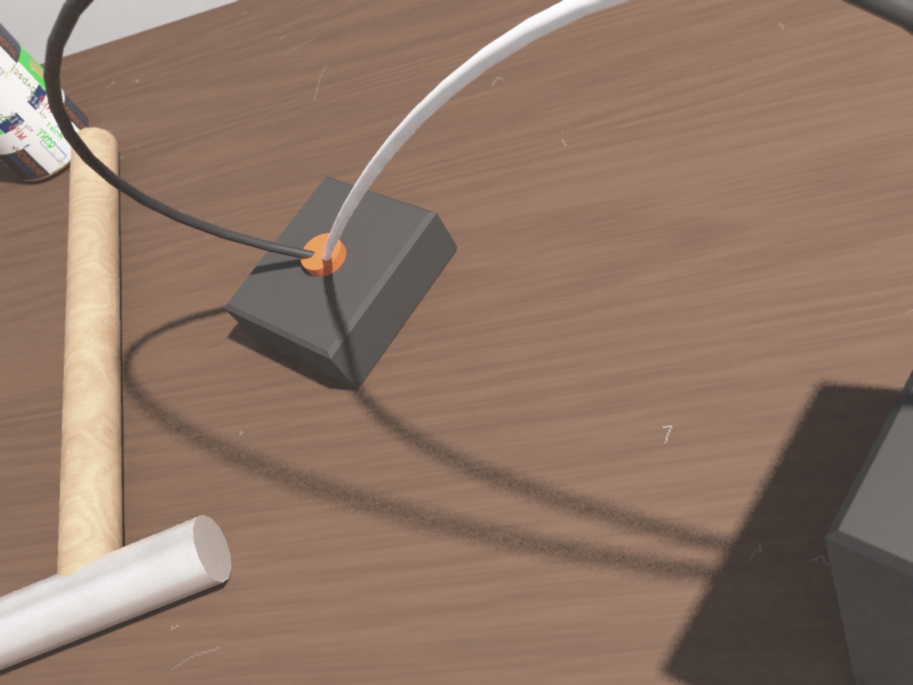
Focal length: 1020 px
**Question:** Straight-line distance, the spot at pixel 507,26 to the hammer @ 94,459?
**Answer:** 28.5 centimeters

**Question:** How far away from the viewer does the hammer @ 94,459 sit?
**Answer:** 42.4 centimeters

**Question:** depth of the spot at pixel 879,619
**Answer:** 22.8 centimeters

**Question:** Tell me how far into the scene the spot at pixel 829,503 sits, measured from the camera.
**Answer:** 32.6 centimeters

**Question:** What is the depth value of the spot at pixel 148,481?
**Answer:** 43.7 centimeters

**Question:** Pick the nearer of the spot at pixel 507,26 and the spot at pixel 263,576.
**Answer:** the spot at pixel 263,576

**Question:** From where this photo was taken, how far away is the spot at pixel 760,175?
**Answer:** 40.5 centimeters

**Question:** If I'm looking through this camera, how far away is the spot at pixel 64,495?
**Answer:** 41.6 centimeters

